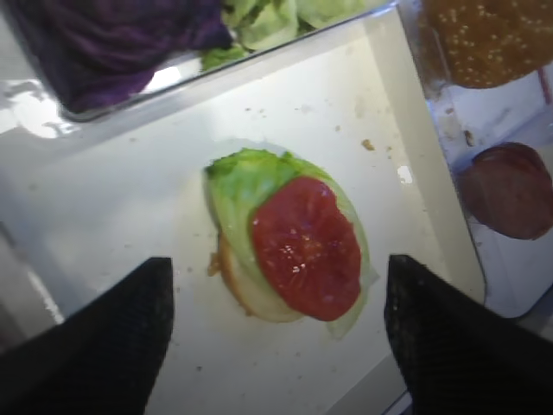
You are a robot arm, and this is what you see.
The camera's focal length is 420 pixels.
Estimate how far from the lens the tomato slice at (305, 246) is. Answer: Estimated at 225mm.
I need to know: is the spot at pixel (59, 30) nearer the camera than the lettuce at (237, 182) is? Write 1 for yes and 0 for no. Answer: 1
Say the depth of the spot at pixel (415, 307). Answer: Its depth is about 91mm.
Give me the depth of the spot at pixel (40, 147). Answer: 194mm.
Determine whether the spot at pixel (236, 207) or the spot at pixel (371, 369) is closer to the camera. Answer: The spot at pixel (236, 207) is closer.
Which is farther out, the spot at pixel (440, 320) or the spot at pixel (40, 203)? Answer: The spot at pixel (40, 203) is more distant.
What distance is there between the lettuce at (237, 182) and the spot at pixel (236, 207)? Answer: Approximately 13mm.
